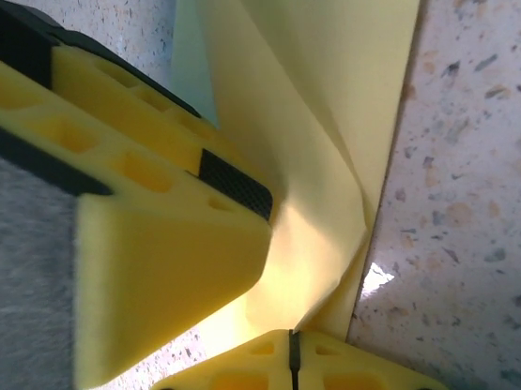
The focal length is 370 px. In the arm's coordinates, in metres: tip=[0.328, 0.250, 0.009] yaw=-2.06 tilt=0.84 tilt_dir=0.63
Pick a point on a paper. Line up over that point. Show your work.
Paper: at (309, 60)
Where the gripper would land: (307, 344)
Gap right in the picture ≈ 0.001 m
Gap up in the picture ≈ 0.071 m
Picture right, in the arm's axes = (cos(yaw), sin(yaw)) = (cos(-2.06), sin(-2.06)) = (-0.470, -0.883)
Picture up, in the arm's axes = (-sin(yaw), cos(yaw)) = (0.883, -0.470)
Move = gap right * picture right + gap up * picture up = 0.001 * (-0.470, -0.883) + 0.071 * (0.883, -0.470) = (0.062, -0.034) m
Target = tip + move = (0.328, 0.250) + (0.062, -0.034) = (0.390, 0.216) m
Distance to move = sqrt(0.062^2 + (-0.034)^2) = 0.071 m
Lined up already (within 0.02 m)? 0.071 >= 0.02, so no
